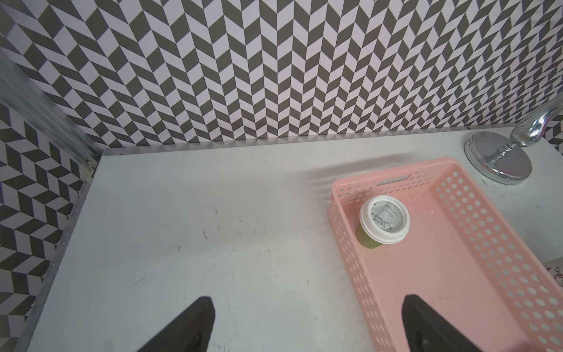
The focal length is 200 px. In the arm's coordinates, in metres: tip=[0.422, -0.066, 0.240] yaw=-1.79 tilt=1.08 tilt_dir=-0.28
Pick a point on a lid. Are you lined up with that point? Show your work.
Lid: at (384, 214)
Where the gripper would land, going straight down: (280, 321)
Offset right in the image ≈ 0.151 m
Offset up in the image ≈ 0.127 m
Image right, in the arm's axes = (cos(yaw), sin(yaw)) = (cos(-1.79), sin(-1.79)) = (-0.217, -0.976)
Image up, in the arm's axes = (-sin(yaw), cos(yaw)) = (0.976, -0.217)
Move = offset right · image right + offset up · image up = 0.151 · (-0.217, -0.976) + 0.127 · (0.976, -0.217) = (0.091, -0.175) m
Goal = tip + move = (0.422, -0.066) + (0.091, -0.175) = (0.513, -0.241) m
Distance to move = √(0.091² + (-0.175)²) = 0.197 m
Lined up (within 0.02 m)? 0.197 ≥ 0.02, so no
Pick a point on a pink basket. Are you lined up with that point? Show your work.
Pink basket: at (462, 260)
Where the gripper would land, going straight down: (280, 321)
Offset right in the image ≈ 0.321 m
Offset up in the image ≈ 0.085 m
Image right, in the arm's axes = (cos(yaw), sin(yaw)) = (cos(-1.79), sin(-1.79)) = (-0.217, -0.976)
Image up, in the arm's axes = (-sin(yaw), cos(yaw)) = (0.976, -0.217)
Move = offset right · image right + offset up · image up = 0.321 · (-0.217, -0.976) + 0.085 · (0.976, -0.217) = (0.013, -0.332) m
Goal = tip + move = (0.422, -0.066) + (0.013, -0.332) = (0.435, -0.398) m
Distance to move = √(0.013² + (-0.332)²) = 0.332 m
Lined up (within 0.02 m)? 0.332 ≥ 0.02, so no
